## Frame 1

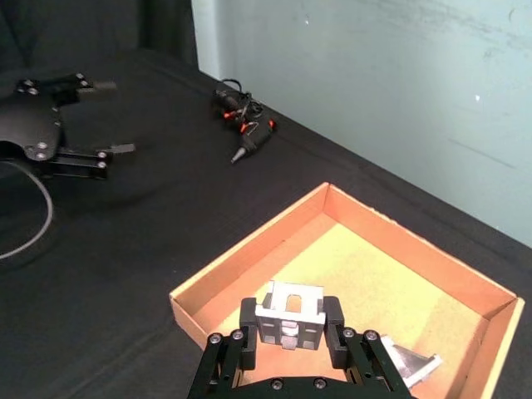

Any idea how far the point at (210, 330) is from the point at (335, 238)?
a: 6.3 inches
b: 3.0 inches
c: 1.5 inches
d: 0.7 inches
a
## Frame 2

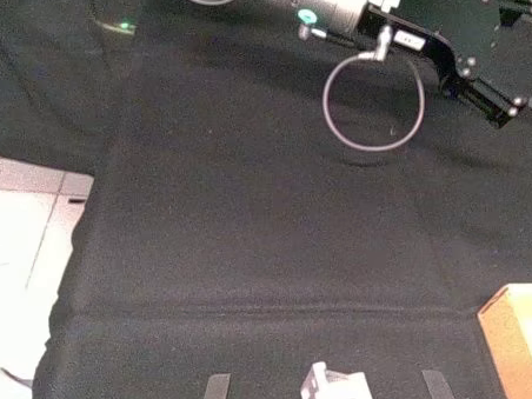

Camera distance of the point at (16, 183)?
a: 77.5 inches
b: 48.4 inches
b
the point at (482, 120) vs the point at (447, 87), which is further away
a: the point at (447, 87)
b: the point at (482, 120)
b
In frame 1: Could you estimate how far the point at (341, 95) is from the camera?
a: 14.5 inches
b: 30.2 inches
b
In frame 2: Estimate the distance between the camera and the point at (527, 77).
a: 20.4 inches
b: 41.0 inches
a
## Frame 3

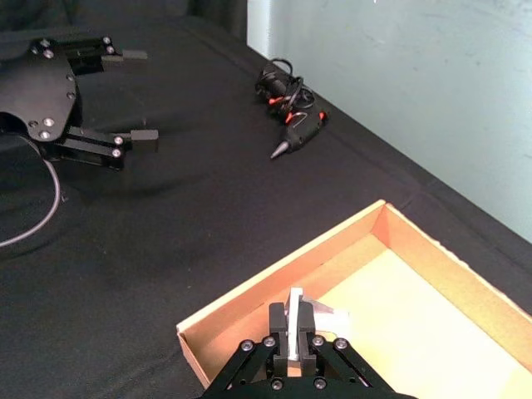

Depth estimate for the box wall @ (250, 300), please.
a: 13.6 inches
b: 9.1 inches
b
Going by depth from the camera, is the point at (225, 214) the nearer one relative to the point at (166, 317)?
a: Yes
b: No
b
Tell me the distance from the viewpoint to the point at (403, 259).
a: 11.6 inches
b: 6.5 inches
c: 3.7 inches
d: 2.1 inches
a
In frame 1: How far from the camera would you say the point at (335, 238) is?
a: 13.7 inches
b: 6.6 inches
a
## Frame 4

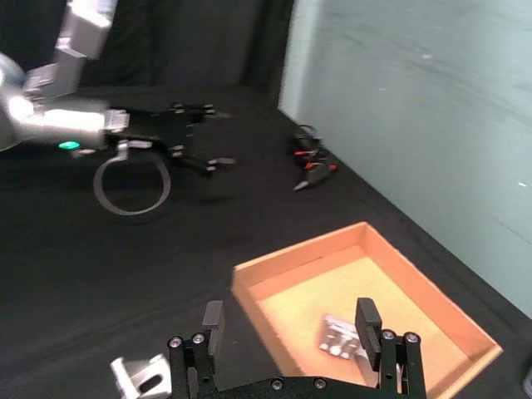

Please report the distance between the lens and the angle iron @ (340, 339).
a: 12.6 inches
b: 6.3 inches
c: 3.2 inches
a
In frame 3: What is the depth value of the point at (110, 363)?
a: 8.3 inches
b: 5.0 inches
a
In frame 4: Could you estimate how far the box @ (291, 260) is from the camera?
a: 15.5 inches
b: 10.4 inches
a
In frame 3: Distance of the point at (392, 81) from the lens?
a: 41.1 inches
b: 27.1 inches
b
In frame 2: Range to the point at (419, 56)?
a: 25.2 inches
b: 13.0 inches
b
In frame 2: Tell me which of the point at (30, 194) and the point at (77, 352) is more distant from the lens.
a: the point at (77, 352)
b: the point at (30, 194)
b
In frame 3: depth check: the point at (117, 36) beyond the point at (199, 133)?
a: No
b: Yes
b
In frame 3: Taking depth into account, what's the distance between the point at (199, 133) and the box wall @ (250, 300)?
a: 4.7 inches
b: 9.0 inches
b
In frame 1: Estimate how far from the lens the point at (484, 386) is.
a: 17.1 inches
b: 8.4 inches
b
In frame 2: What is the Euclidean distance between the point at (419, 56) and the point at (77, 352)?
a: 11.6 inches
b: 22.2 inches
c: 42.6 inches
a
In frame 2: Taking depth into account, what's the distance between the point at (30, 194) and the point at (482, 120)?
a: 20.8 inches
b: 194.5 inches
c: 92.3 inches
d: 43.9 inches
d
